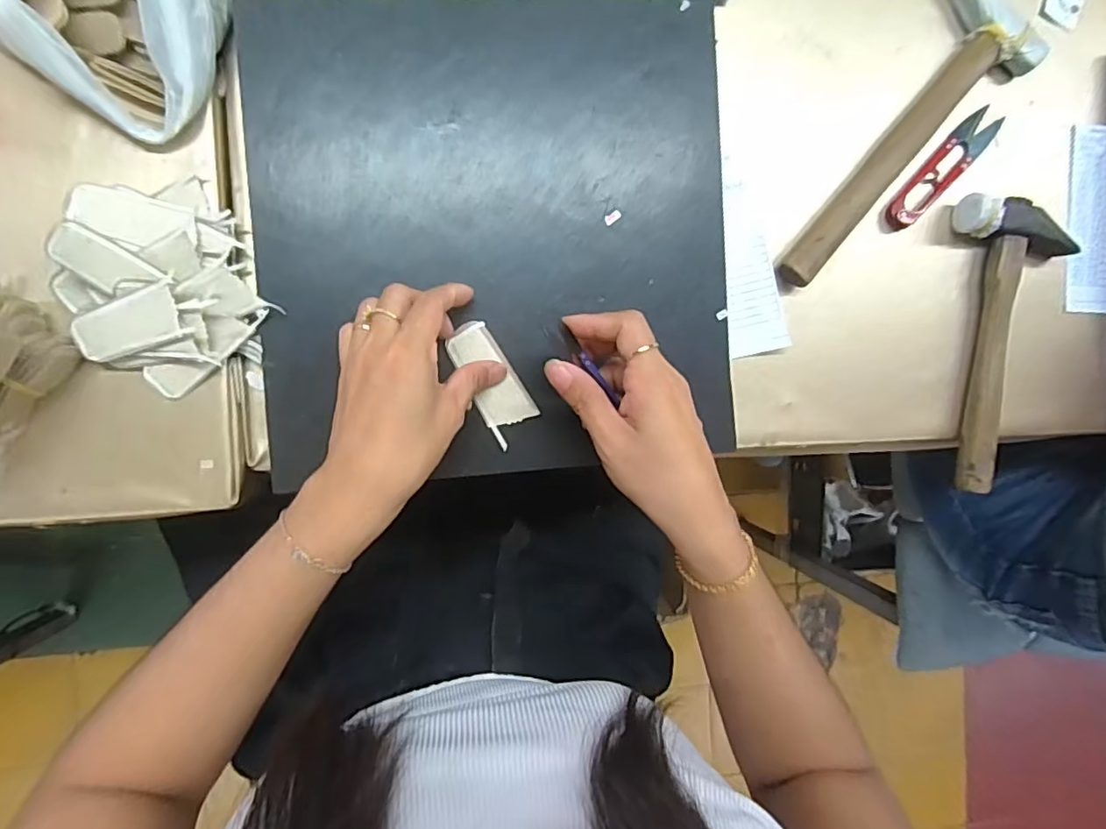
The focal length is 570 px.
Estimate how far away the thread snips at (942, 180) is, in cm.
43.2
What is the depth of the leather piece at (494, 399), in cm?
37.0
